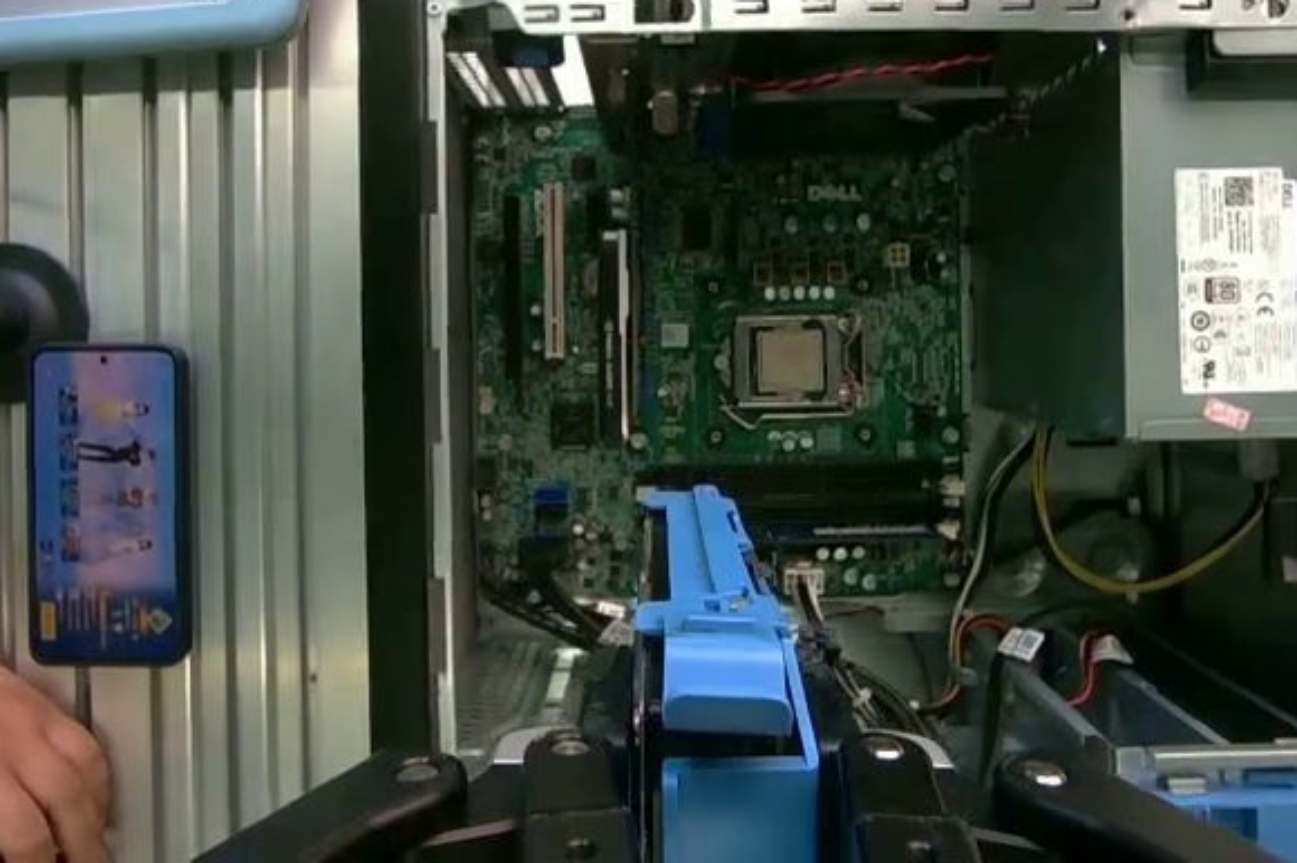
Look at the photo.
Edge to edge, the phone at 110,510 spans eight centimetres.
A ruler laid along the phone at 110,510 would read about sixteen centimetres.
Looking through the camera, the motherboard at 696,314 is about forty-four centimetres away.
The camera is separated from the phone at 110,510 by forty-five centimetres.
